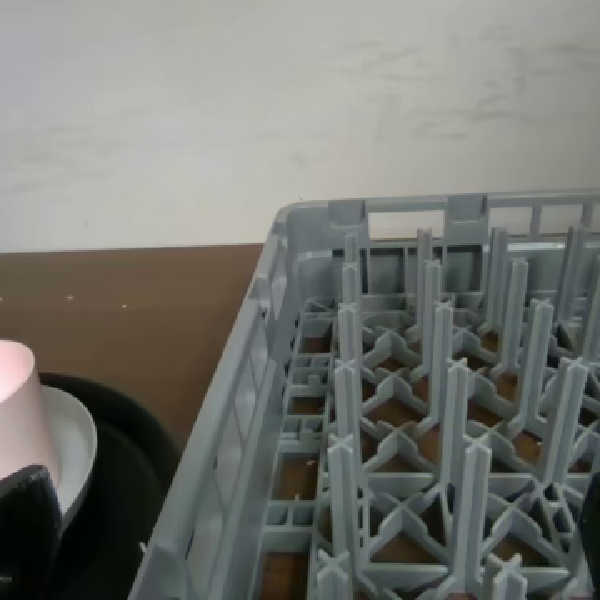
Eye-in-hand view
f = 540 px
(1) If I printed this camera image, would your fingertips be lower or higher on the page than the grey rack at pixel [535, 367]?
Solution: lower
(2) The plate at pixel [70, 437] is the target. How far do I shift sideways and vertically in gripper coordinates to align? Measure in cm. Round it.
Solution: 15 cm to the left, then 15 cm down
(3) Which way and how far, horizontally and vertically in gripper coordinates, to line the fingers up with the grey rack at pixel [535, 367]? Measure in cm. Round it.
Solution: 13 cm to the right, then 10 cm down
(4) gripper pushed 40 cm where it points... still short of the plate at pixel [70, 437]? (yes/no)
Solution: no
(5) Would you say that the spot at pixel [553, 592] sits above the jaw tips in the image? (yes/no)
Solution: no
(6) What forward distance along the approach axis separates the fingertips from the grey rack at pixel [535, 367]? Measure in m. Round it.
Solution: around 0.20 m
